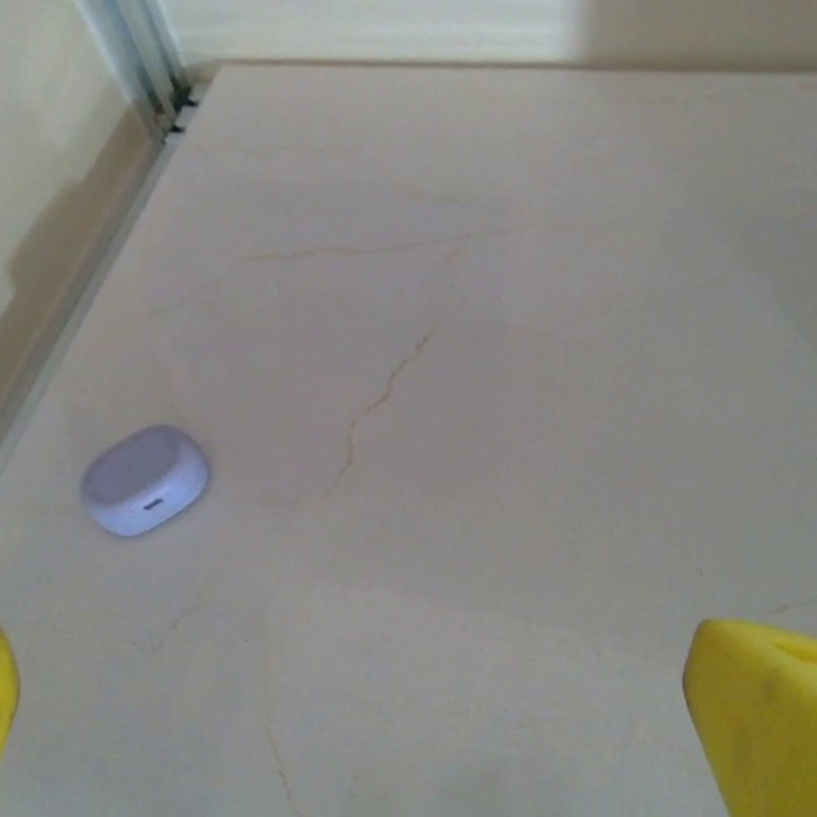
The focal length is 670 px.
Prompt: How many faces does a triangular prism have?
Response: Five faces

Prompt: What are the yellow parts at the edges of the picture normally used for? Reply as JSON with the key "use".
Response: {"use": "gripping and picking up objects"}

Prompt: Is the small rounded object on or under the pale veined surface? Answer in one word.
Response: On

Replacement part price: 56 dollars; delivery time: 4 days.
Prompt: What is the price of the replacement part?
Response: 56 dollars

Prompt: Jaw opening for the small lilac case seen at 145,480?
Response: The small lilac case seen at 145,480: about 5.8 centimeters.

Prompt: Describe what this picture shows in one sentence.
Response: A small lilac rounded case with a slot in its side sits on a pale, veined surface near a wall, with yellow gripper fingers at the edges of the view.

